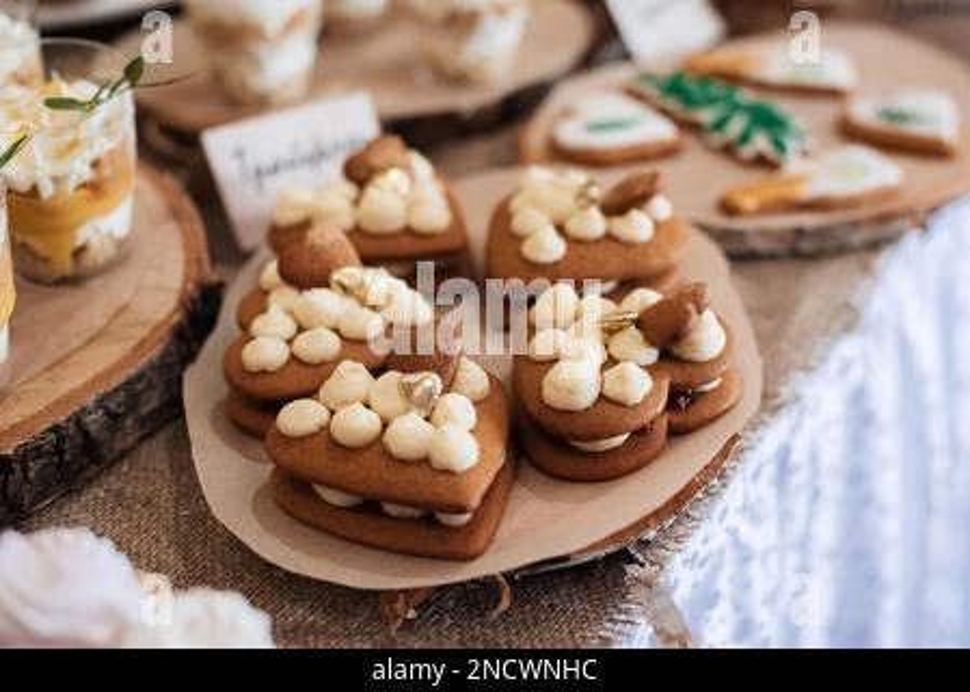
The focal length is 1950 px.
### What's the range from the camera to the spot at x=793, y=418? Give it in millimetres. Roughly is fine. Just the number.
818

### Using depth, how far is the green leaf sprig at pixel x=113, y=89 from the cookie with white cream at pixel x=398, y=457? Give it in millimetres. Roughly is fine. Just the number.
192

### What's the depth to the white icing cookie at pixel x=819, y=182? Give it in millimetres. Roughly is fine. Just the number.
907

